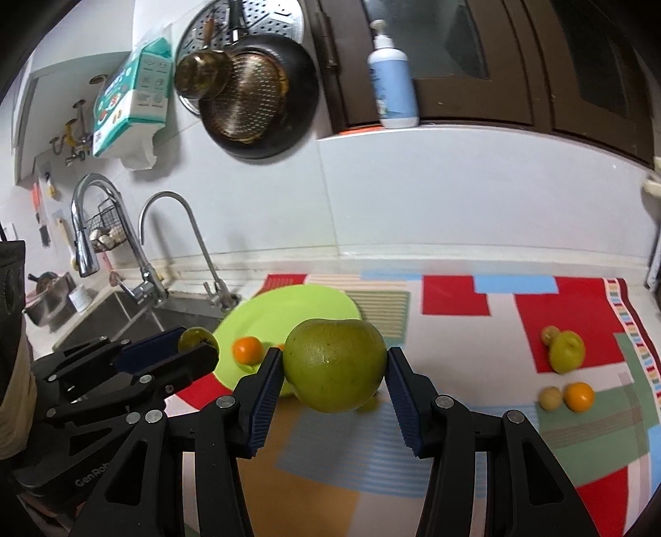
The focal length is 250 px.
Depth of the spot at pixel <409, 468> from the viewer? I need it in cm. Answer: 17.7cm
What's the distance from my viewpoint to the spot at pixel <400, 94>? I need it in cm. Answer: 28.5cm
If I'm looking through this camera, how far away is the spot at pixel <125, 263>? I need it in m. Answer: 0.772m
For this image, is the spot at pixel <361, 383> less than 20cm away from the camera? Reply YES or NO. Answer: YES
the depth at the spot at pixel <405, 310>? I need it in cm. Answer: 36.3cm
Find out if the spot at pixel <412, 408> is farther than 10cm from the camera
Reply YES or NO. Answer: NO
